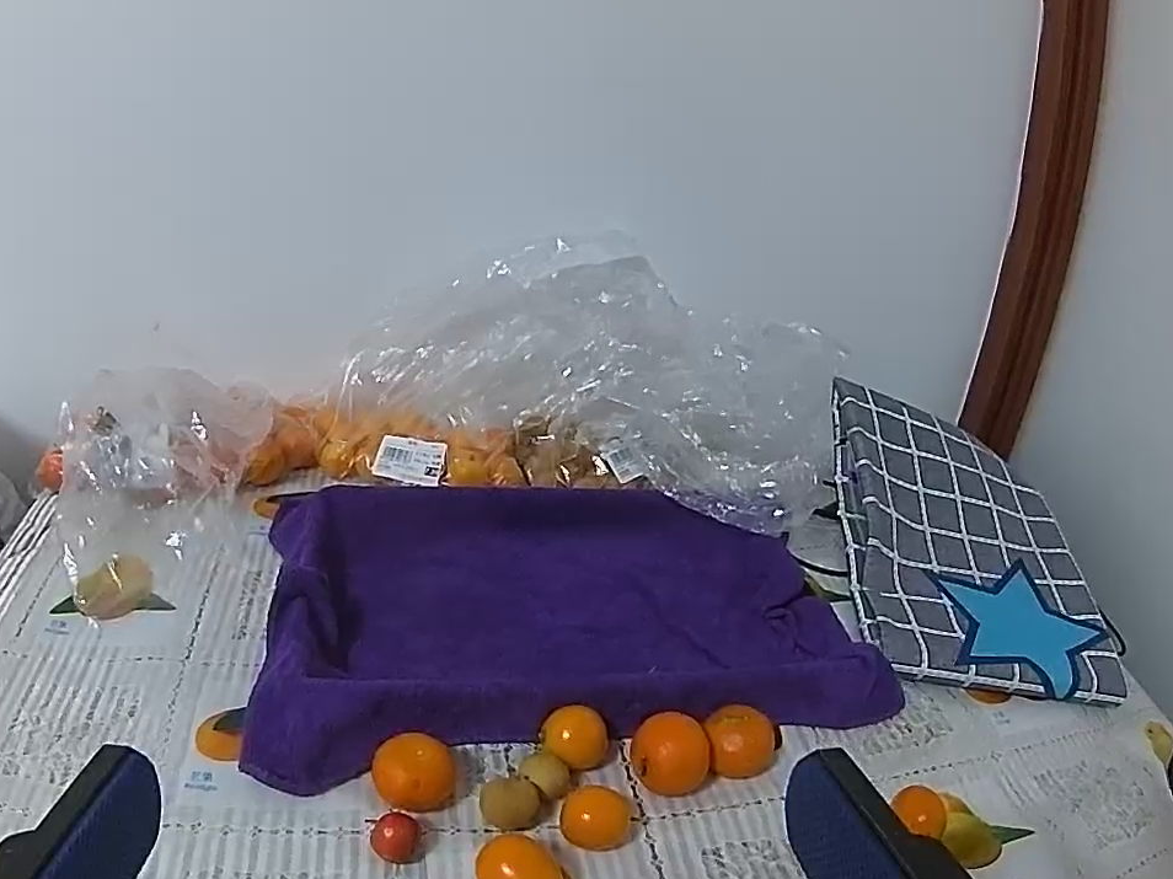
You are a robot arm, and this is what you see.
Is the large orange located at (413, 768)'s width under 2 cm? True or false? False
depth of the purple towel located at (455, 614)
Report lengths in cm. The purple towel located at (455, 614) sits 48.3 cm from the camera.
